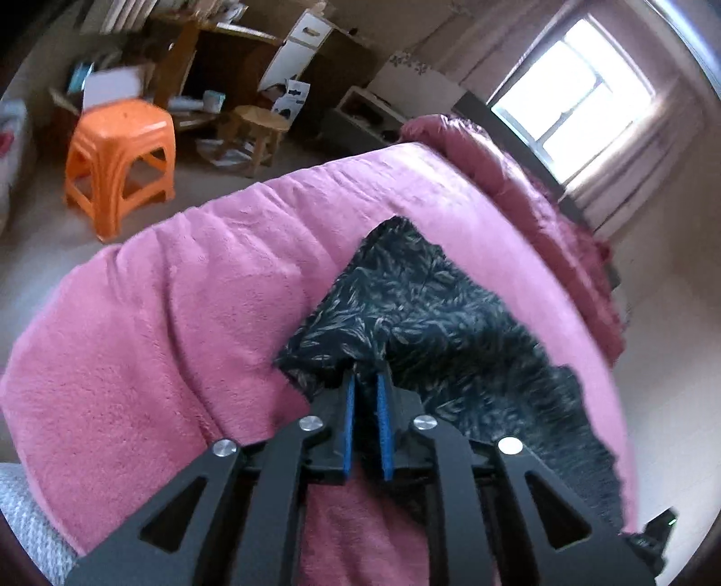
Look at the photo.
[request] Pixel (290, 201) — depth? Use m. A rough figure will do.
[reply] The depth is 0.20 m.
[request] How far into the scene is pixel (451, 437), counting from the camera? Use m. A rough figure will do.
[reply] Estimated at 0.07 m.
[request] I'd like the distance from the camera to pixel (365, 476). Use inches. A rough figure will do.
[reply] Looks like 4 in.
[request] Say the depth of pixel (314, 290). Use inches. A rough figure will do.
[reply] About 6 in.
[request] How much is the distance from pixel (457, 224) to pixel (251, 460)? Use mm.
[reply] About 395 mm.
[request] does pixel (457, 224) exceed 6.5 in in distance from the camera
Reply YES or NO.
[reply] YES
